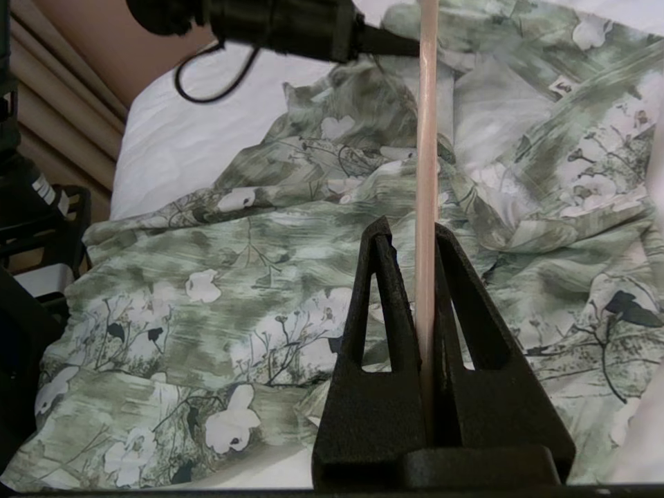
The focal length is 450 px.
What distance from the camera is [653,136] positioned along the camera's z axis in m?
0.29

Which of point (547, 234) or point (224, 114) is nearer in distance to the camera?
point (547, 234)

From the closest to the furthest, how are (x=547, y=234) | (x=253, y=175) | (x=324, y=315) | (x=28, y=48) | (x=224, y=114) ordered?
1. (x=547, y=234)
2. (x=324, y=315)
3. (x=253, y=175)
4. (x=224, y=114)
5. (x=28, y=48)

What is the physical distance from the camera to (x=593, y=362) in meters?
0.23

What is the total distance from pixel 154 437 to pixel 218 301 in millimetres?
127

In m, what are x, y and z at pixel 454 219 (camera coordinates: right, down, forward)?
(0.100, -0.024, 0.357)

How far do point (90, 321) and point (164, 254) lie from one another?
0.331ft

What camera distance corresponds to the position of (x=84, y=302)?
49.8 centimetres

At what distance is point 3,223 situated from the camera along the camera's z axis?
26.73 inches

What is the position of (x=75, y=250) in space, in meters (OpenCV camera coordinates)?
(-0.352, 0.003, 0.642)

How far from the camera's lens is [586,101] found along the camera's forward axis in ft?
0.97

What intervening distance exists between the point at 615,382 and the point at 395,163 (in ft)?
0.85

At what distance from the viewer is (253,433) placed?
12.00 inches

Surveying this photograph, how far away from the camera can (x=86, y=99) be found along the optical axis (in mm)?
1590

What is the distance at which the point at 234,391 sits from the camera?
328mm

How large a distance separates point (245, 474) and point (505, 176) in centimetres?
30.3

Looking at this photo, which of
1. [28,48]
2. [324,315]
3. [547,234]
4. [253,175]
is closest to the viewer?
[547,234]

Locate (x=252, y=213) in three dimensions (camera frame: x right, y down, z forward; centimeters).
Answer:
(-8.2, -3.7, 47.0)

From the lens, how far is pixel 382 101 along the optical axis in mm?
489

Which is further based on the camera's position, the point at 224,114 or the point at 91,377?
the point at 224,114

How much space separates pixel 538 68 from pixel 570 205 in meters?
0.18

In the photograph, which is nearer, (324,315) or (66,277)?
(324,315)

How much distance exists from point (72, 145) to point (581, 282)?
5.683 feet
